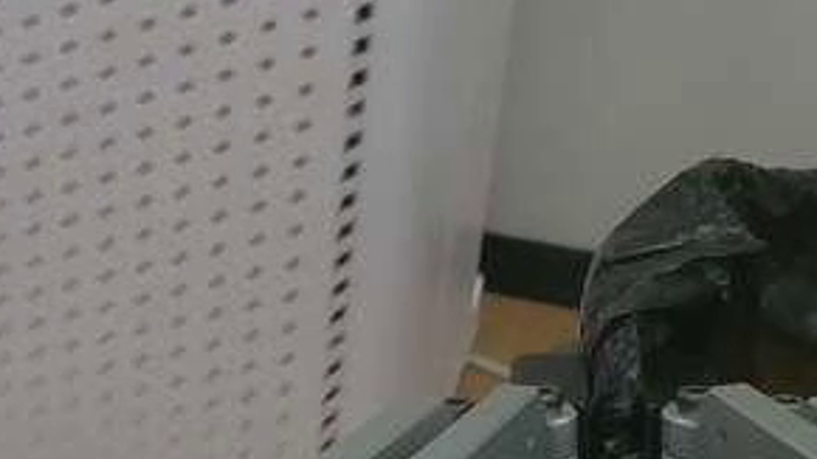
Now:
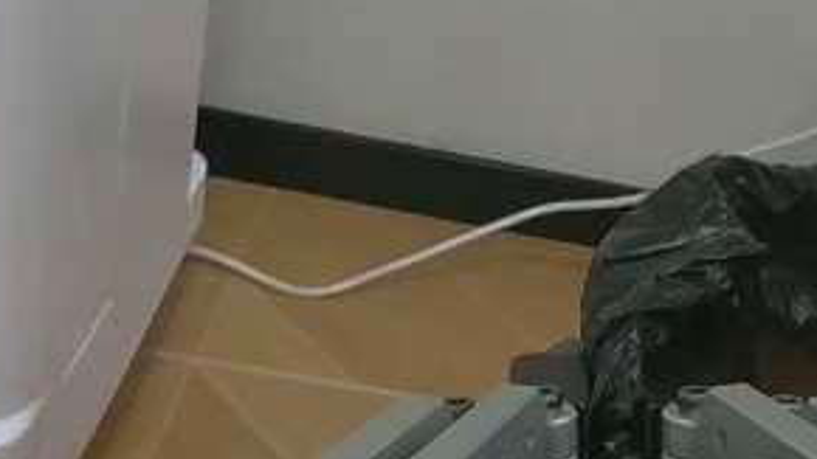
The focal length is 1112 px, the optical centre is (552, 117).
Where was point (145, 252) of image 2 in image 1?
[449, 355]
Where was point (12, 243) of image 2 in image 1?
[386, 343]
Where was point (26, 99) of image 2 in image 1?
[405, 228]
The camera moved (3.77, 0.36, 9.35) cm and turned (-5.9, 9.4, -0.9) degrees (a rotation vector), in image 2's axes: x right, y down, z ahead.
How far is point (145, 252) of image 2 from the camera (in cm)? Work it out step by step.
In image 1: (449, 355)
Lens distortion: small
Corrected for the turn = (449, 355) rotated by (5.9, -9.4, 0.9) degrees = (261, 239)
Shift in x = 261 − 145 = 116 px
Pixels from centre = 261 − 552 = -291 px
Depth = (focal length × move right − pixels from centre × move ahead) / shift = (1112 × 3.77 − (-291) × 9.35) / 116 = (4192.24 − (-2720.85)) / 116 = 6913.09 / 116 = 59.6 cm
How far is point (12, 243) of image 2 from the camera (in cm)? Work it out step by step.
In image 1: (386, 343)
Lens distortion: small
Corrected for the turn = (386, 343) rotated by (5.9, -9.4, 0.9) degrees = (194, 228)
Shift in x = 194 − 12 = 182 px
Pixels from centre = 194 − 552 = -358 px
Depth = (focal length × move right − pixels from centre × move ahead) / shift = (1112 × 3.77 − (-358) × 9.35) / 182 = (4192.24 − (-3347.3)) / 182 = 7539.54 / 182 = 41.4 cm
